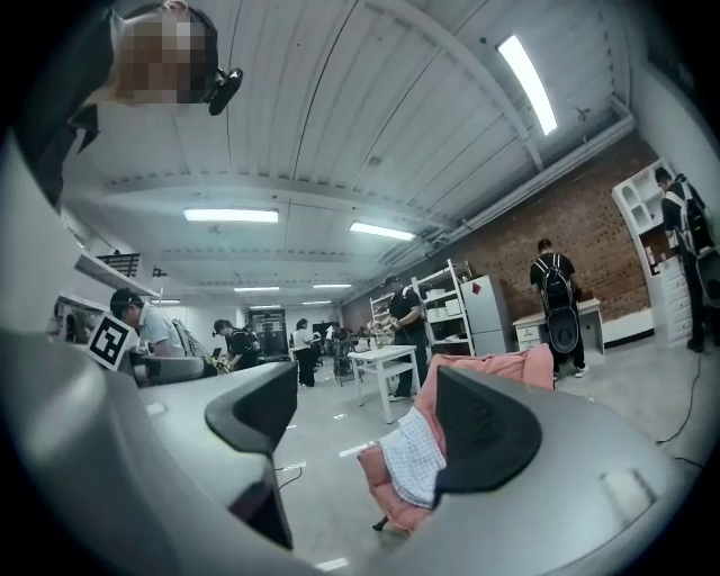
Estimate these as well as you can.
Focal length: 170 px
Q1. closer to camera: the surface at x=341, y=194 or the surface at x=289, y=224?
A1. The surface at x=341, y=194, by the look of it.

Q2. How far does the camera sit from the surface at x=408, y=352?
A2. I'd estimate 1.90 meters.

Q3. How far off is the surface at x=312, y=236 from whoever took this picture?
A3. Roughly 3.04 meters from the viewpoint.

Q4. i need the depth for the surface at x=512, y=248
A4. 2.29 meters, roughly.

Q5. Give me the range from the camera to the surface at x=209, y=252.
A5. Around 2.59 meters.

